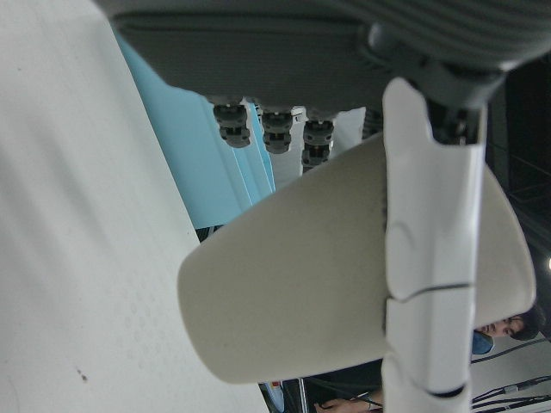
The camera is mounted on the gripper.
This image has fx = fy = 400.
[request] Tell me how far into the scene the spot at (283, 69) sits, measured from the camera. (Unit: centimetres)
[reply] 8.1cm
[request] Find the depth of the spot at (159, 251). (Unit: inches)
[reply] 16.3in
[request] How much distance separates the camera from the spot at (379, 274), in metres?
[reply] 0.099m
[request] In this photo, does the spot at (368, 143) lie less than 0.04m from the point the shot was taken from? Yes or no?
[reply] no
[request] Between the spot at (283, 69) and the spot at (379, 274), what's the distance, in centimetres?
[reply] 5.4cm
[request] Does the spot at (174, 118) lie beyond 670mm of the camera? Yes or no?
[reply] no
